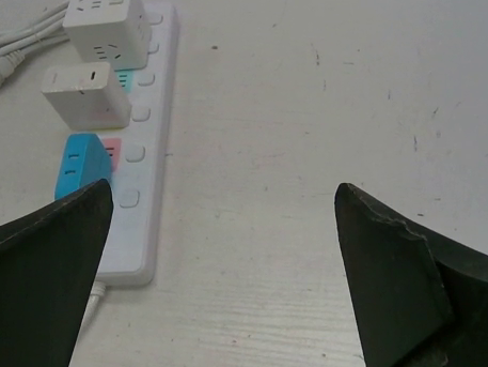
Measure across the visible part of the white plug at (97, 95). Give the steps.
Actual span ≈ 6.2 cm
Edge pixels: (48, 99), (125, 94)
Apparent span = √((125 − 48)² + (99 − 94)²) = 77 px
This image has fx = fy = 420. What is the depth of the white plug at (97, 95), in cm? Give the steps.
Depth = focal length × actual span ÷ apparent span = 420 × 6.2 ÷ 77 = 33.8 cm
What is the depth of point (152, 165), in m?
0.349
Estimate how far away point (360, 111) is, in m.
0.399
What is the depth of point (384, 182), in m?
0.357
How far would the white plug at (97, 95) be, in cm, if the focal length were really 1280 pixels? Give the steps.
Depth = focal length × actual span ÷ apparent span = 1280 × 6.2 ÷ 77 = 103.1 cm
